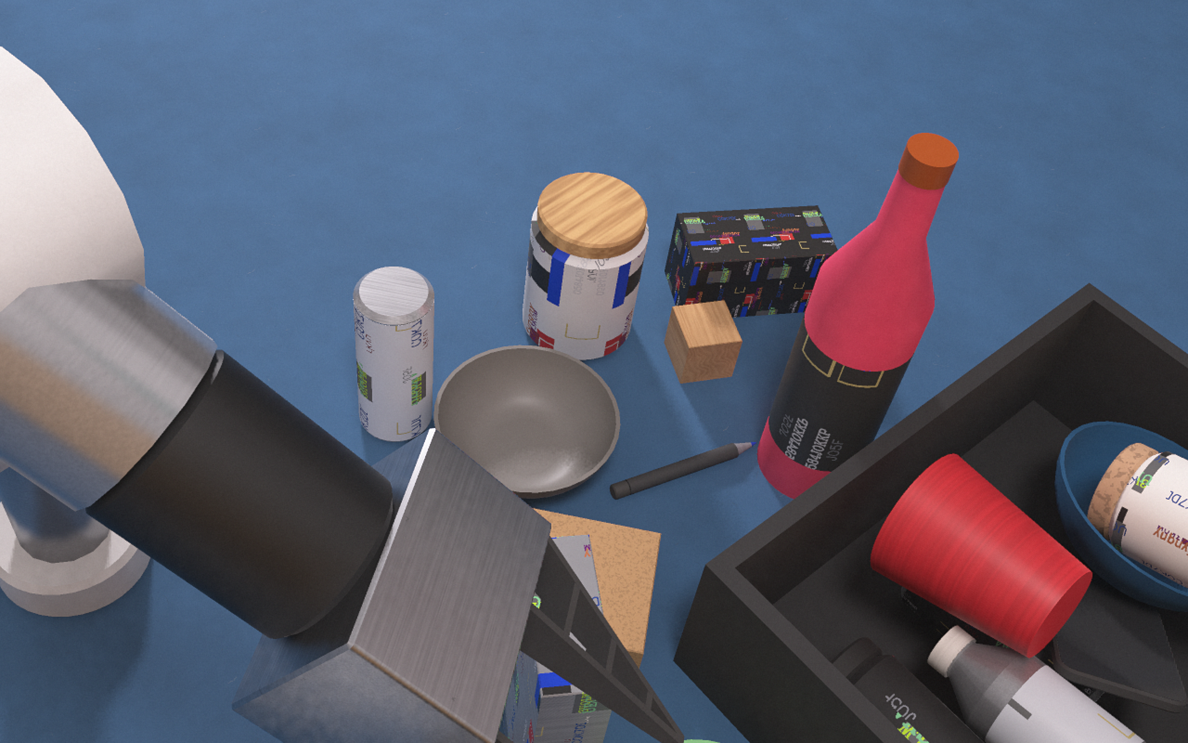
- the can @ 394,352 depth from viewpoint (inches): 32.9
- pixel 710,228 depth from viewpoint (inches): 39.3
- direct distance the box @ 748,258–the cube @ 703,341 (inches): 3.2
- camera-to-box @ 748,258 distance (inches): 38.7
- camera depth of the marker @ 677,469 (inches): 35.9
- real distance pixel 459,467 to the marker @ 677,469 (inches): 21.6
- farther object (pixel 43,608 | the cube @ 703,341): cube @ 703,341
